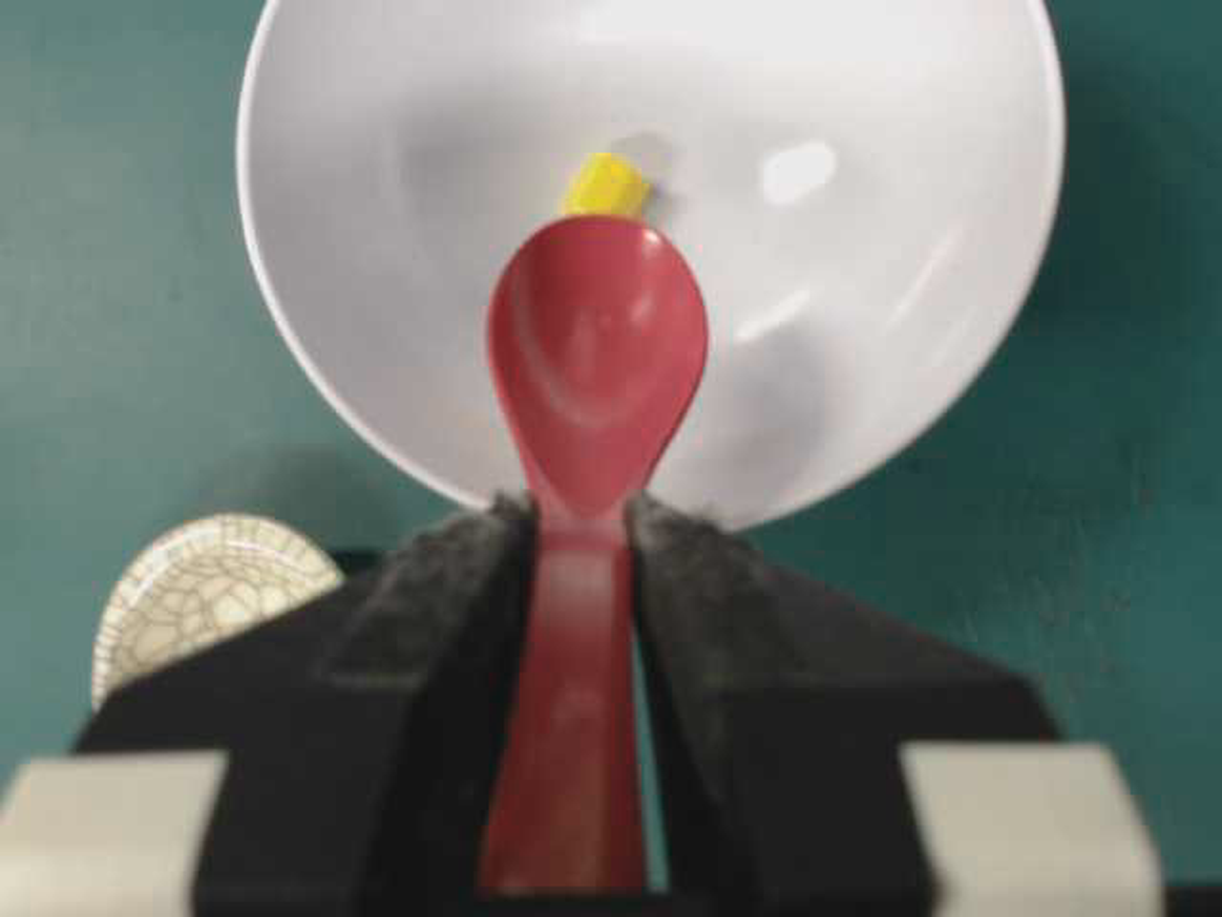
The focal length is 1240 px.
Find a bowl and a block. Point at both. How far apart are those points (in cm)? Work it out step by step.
Bowl: pixel (900, 230), depth ~ 26.0 cm
Block: pixel (606, 182), depth ~ 27.4 cm
Offset in the image plane ~ 6.3 cm
Depth offset = 27.4 - 26.0 = 1.4 cm
Distance = sqrt(offset in the image plane**2 + depth offset**2) = sqrt(6.3**2 + 1.4**2) = 6.5 cm
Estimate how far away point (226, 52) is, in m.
0.314
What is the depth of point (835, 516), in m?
0.286
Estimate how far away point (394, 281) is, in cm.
26.6
